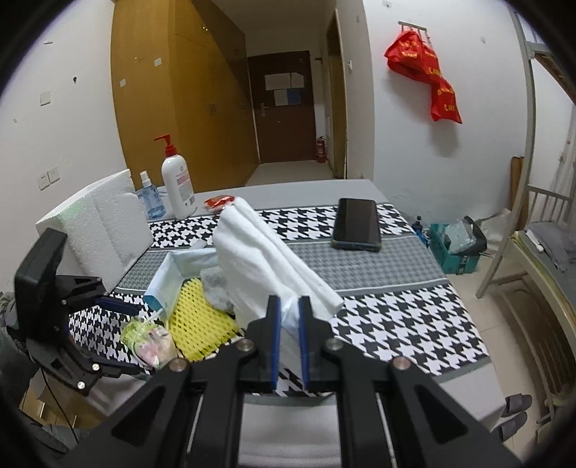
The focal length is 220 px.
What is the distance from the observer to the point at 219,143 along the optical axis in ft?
6.505

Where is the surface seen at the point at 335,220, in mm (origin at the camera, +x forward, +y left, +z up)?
(371, -81, 43)

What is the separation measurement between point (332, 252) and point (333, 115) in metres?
2.657

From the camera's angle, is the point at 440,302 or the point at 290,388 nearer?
the point at 290,388

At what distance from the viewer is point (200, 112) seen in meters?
1.513

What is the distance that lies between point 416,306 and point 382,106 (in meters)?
1.234

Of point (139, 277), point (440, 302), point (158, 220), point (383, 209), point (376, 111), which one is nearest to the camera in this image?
point (440, 302)

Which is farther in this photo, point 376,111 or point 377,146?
point 377,146

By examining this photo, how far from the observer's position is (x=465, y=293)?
3.386 feet

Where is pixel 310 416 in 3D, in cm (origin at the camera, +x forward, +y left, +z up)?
(13.9, -1.8, -13.9)

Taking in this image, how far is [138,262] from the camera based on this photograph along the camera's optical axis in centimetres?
34.0

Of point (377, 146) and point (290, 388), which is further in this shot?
point (377, 146)

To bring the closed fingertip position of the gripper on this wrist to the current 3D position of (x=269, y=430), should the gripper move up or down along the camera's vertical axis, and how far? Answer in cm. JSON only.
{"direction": "down", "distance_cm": 11.2}

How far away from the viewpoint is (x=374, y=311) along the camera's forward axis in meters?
0.222

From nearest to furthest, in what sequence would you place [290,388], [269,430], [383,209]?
[269,430], [290,388], [383,209]

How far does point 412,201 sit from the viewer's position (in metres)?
1.319

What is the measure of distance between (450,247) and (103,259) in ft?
5.485

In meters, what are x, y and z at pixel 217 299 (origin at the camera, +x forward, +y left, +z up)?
(0.234, 0.079, -0.061)

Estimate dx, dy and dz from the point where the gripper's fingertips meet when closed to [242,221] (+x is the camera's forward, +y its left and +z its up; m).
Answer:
(0.021, 0.033, 0.053)

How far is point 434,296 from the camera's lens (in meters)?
0.223

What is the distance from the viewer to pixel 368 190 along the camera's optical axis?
502 millimetres

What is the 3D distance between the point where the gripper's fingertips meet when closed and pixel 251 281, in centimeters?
2.9

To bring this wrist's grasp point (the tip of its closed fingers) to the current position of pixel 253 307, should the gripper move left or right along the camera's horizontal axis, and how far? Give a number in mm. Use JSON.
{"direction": "left", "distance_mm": 23}

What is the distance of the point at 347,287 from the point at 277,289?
14.9cm

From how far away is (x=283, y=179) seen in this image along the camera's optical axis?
9.800 feet

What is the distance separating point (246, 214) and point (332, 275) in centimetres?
16.3

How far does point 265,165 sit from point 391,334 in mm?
3885
